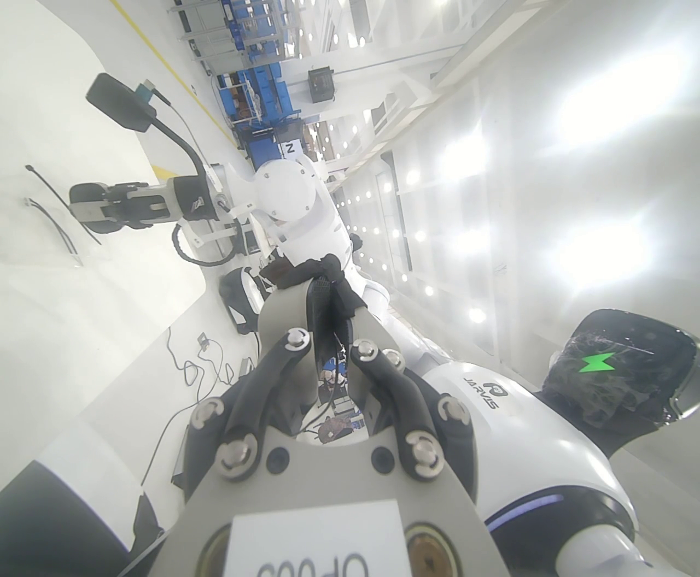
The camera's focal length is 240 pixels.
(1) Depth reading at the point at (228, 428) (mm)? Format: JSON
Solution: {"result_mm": 66}
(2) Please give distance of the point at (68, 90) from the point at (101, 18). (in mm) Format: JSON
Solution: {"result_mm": 2503}
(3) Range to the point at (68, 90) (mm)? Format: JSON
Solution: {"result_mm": 431}
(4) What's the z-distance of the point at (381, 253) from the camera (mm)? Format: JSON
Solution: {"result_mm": 7076}
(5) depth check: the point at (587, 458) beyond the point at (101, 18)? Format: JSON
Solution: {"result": false}
